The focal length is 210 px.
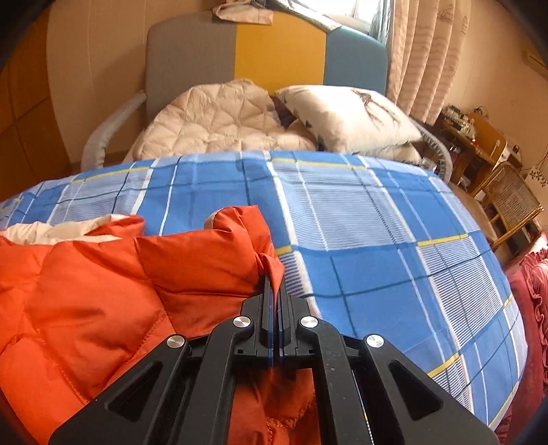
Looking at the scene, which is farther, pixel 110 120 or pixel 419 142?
pixel 419 142

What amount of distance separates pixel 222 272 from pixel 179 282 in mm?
32

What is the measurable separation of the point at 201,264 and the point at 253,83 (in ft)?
2.760

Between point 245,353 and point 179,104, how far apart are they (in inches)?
27.95

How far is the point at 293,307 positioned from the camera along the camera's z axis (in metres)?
0.088

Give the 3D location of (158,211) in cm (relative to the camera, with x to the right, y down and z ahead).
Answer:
(-13.3, -2.1, 21.8)

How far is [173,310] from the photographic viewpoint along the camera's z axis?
0.126 metres

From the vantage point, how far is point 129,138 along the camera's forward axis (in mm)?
1036

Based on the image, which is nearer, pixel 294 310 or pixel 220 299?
pixel 294 310

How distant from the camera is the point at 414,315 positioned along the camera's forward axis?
0.558ft

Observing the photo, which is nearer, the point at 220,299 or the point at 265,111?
the point at 220,299

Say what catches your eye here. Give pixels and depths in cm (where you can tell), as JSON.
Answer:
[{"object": "wicker chair", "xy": [514, 202]}, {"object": "cream quilted blanket", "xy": [219, 120], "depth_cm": 60.4}, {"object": "cluttered wooden shelf", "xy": [476, 137]}, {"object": "patterned pillow", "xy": [346, 116], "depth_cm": 51.7}]

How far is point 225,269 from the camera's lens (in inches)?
4.82

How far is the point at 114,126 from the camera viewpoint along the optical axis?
42.9 centimetres

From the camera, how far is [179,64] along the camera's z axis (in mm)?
583

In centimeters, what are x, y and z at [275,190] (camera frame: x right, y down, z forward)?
(0.2, -4.7, 25.4)

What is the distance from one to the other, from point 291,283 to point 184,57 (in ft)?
2.953

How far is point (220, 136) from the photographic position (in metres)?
0.572
